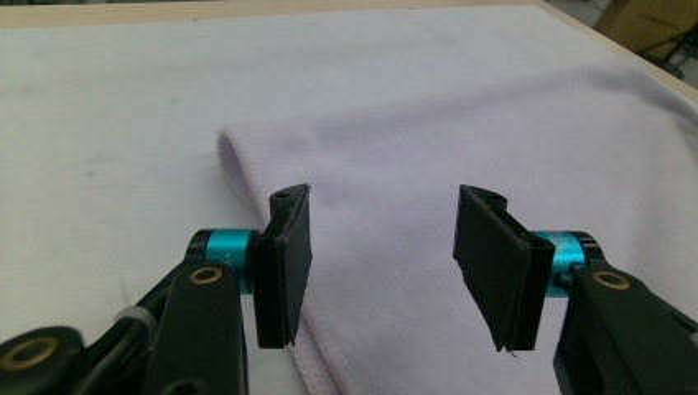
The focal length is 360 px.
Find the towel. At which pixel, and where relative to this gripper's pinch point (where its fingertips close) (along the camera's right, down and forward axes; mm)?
(496,134), offset (88, -48, 125)

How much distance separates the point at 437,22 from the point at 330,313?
1.022 feet

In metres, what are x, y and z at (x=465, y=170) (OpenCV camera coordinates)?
(0.068, -0.015, 0.206)

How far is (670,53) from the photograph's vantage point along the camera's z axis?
2104mm

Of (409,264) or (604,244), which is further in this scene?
(604,244)

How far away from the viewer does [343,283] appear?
144mm

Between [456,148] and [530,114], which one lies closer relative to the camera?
[456,148]

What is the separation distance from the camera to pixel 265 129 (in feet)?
0.580

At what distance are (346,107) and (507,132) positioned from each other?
0.365 ft

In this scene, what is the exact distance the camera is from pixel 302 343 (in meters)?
0.126

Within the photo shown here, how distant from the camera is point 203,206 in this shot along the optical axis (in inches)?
6.11

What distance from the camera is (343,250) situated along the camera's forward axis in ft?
0.506

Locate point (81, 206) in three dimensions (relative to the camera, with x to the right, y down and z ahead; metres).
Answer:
(-0.108, 0.004, 0.144)

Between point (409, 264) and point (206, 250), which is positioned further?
point (409, 264)

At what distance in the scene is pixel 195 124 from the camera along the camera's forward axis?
0.616 ft

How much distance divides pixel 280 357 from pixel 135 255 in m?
0.068

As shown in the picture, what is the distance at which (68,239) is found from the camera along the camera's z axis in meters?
0.134

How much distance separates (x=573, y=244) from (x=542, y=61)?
0.322m
